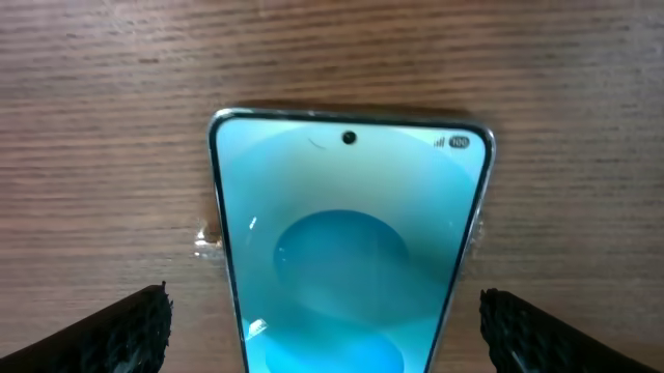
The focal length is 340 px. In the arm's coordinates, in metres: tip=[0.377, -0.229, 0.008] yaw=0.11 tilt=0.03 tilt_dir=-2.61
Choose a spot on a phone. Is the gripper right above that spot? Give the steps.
Phone: at (348, 249)
Going straight down, the gripper lands at: (330, 281)
Gap right in the picture ≈ 0.004 m
Gap up in the picture ≈ 0.013 m
Picture right, in the arm's axes = (cos(yaw), sin(yaw)) = (cos(0.11), sin(0.11)) = (0.994, 0.110)
Picture up, in the arm's axes = (-sin(yaw), cos(yaw)) = (-0.110, 0.994)
Move = gap right * picture right + gap up * picture up = 0.004 * (0.994, 0.110) + 0.013 * (-0.110, 0.994) = (0.003, 0.013) m
Goal = tip + move = (0.377, -0.229) + (0.003, 0.013) = (0.380, -0.216) m
Length of the move = sqrt(0.003^2 + 0.013^2) = 0.013 m
Lined up (within 0.02 m)? 0.013 < 0.02, so yes
